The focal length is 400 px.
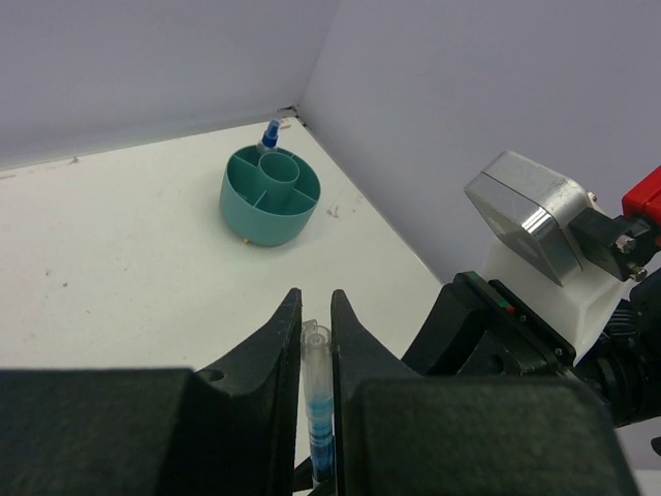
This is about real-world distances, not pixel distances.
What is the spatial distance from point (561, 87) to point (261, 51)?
20.02 inches

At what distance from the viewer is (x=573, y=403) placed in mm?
33

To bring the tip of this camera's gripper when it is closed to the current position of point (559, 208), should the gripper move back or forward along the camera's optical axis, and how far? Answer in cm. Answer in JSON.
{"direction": "back", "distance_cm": 2.0}

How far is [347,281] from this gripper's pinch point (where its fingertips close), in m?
0.530

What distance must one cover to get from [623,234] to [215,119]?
78.6 centimetres

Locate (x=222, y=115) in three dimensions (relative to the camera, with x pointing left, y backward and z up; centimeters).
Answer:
(22.8, -79.8, 27.0)

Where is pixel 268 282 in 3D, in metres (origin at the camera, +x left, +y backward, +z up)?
(0.105, -0.618, -0.048)

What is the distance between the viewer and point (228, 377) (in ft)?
0.243

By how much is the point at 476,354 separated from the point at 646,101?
0.531m

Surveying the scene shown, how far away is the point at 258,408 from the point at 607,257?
11.8 cm

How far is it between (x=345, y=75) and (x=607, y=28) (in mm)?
460

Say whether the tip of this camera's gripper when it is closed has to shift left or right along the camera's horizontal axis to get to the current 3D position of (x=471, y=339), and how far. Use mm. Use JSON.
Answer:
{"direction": "right", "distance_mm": 66}

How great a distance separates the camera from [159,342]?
19.88 inches

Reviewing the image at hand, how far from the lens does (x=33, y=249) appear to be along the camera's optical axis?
0.510 meters

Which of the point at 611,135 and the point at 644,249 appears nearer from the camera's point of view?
the point at 644,249

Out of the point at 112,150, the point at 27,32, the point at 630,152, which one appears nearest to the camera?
the point at 27,32

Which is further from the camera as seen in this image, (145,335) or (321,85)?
(321,85)

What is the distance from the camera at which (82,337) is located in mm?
474

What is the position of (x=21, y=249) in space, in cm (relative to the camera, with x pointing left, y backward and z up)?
(40.0, -50.5, 0.2)

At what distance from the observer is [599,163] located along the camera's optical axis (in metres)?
0.558

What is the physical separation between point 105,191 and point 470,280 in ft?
1.942

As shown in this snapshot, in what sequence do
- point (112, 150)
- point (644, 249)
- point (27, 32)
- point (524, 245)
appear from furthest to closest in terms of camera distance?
point (112, 150)
point (27, 32)
point (524, 245)
point (644, 249)

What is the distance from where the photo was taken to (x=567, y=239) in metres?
0.131

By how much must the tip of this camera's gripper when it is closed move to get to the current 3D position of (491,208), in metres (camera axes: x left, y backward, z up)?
(-0.064, 0.003, 0.040)

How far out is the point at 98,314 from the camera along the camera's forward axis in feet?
1.627

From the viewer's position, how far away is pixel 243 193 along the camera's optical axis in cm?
61.9
